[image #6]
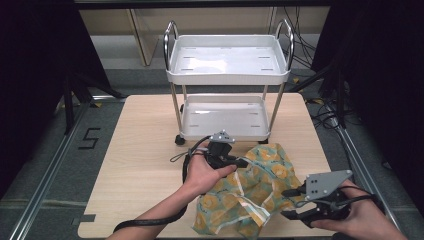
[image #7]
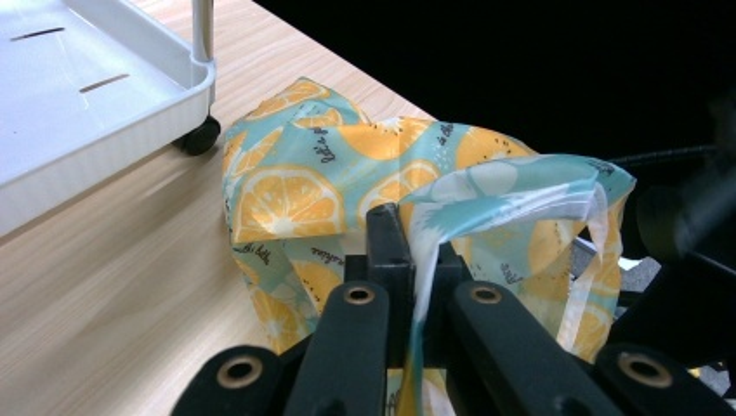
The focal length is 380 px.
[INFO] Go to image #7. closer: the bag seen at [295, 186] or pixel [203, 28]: the bag seen at [295, 186]
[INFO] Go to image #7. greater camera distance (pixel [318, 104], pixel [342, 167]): pixel [318, 104]
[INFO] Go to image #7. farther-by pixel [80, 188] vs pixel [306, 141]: 33 millimetres
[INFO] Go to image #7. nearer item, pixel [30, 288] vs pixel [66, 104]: pixel [30, 288]
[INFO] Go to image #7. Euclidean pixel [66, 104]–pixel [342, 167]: 204 millimetres
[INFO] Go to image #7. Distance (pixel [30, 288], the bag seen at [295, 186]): 171 millimetres
